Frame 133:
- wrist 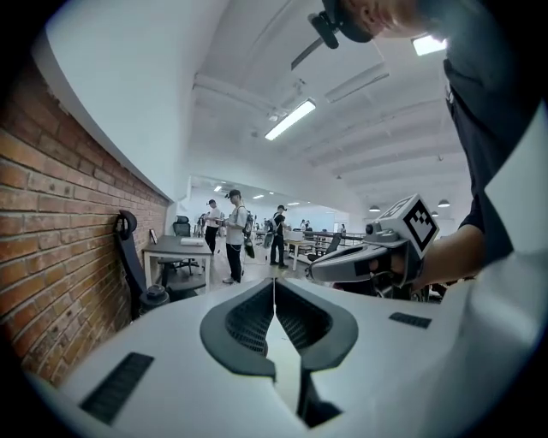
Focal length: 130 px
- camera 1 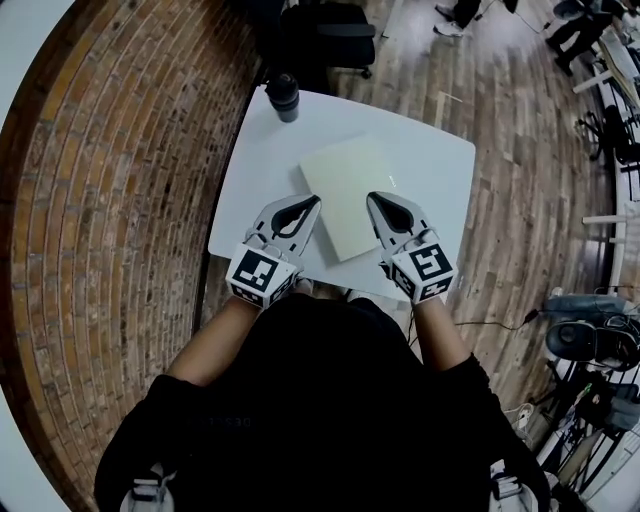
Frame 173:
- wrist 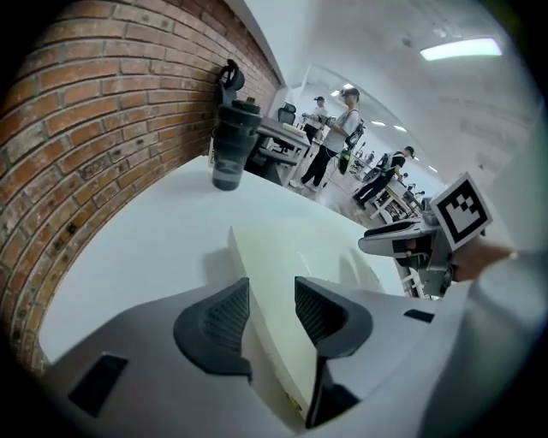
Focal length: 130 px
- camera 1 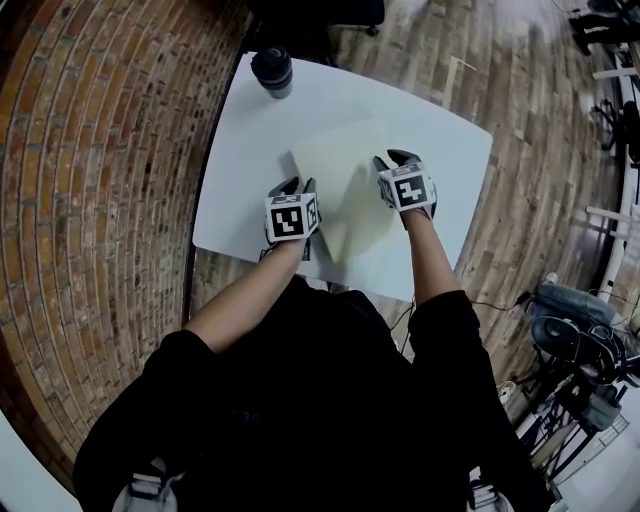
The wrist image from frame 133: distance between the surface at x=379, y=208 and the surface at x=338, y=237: 14 ft.
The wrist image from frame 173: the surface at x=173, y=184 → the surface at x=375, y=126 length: 20 ft.
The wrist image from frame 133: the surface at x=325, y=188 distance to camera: 16 ft.
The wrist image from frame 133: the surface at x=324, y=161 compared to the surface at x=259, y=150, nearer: The surface at x=259, y=150.
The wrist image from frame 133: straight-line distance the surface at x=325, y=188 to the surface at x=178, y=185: 16 ft.
